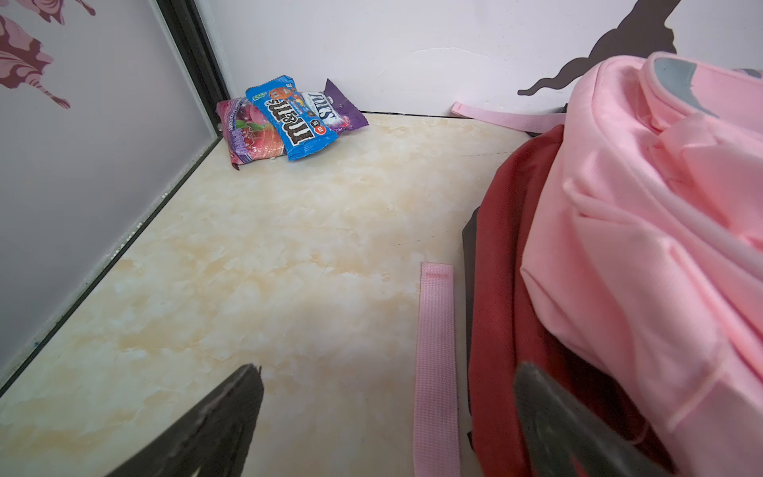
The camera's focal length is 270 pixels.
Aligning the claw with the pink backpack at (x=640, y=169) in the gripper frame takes 106mm to the right and 60mm up.
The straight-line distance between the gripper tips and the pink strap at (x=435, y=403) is 83mm.
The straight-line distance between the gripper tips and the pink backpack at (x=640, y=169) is 130mm.
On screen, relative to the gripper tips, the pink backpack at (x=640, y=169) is higher.
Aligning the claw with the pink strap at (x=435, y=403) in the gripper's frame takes 32mm to the right and 68mm down.
